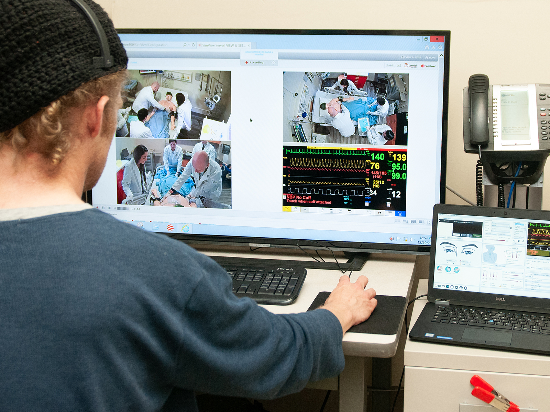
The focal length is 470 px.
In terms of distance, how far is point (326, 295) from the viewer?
3.58ft

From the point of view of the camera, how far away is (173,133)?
4.54 ft

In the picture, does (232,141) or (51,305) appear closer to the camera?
(51,305)

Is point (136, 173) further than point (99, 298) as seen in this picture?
Yes

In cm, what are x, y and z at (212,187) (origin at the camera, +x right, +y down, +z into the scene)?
(-18, -5, 138)

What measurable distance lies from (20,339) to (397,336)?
0.65 metres

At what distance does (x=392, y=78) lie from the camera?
4.11ft

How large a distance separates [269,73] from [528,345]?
906 mm

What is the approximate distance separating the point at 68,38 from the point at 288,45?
2.58ft

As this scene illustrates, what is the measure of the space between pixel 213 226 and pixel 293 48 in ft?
1.84

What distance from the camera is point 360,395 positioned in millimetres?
1010

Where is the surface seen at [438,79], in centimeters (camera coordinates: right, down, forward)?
(43, -33, 123)

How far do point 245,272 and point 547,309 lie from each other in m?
0.69

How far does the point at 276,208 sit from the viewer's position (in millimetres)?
1359

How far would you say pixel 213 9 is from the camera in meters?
1.55

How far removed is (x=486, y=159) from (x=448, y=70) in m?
0.25

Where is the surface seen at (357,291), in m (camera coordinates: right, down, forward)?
(0.18, 0.18, 1.01)

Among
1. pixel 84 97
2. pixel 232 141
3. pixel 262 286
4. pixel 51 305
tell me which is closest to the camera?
pixel 51 305

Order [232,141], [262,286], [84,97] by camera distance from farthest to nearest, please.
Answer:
[232,141] > [262,286] > [84,97]

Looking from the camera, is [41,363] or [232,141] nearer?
[41,363]

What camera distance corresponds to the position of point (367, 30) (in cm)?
124

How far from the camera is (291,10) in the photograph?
150 cm

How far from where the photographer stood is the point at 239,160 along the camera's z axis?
1359mm
